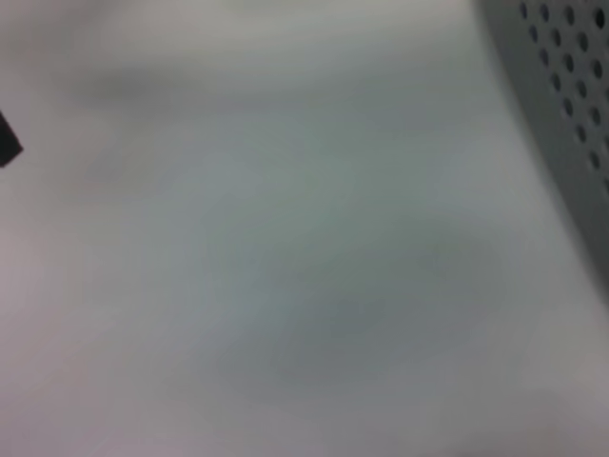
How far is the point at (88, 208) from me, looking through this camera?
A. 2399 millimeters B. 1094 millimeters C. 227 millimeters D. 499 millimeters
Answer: C
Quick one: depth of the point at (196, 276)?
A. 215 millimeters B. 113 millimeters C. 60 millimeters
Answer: A
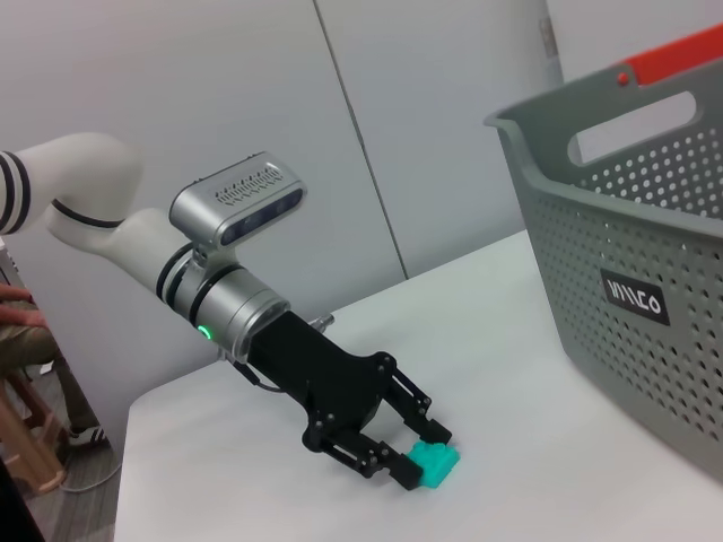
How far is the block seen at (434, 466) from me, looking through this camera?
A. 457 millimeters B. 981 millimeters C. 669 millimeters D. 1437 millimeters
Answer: A
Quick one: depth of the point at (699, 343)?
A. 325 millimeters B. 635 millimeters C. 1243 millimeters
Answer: A
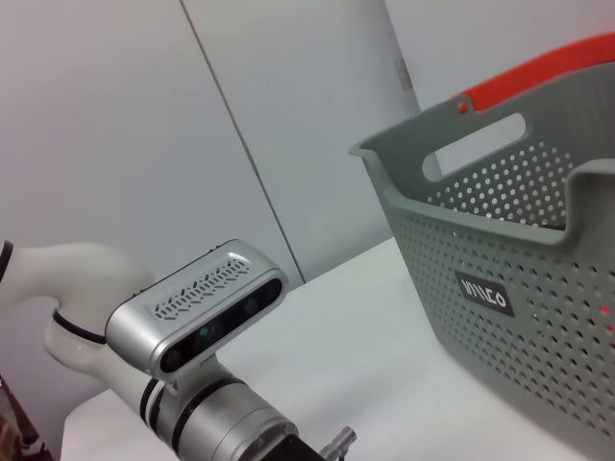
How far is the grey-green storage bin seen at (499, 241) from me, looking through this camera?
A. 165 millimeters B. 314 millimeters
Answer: B
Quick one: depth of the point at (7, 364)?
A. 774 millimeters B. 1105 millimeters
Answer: A
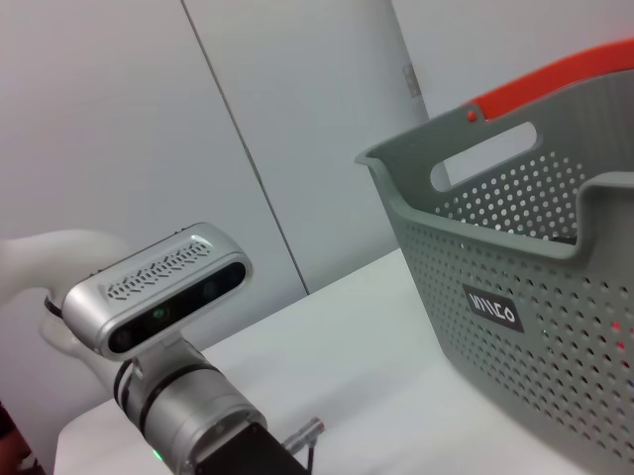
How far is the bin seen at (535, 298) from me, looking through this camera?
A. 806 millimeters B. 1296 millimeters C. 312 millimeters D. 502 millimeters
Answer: C
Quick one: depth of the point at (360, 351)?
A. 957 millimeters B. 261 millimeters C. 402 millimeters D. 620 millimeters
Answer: D
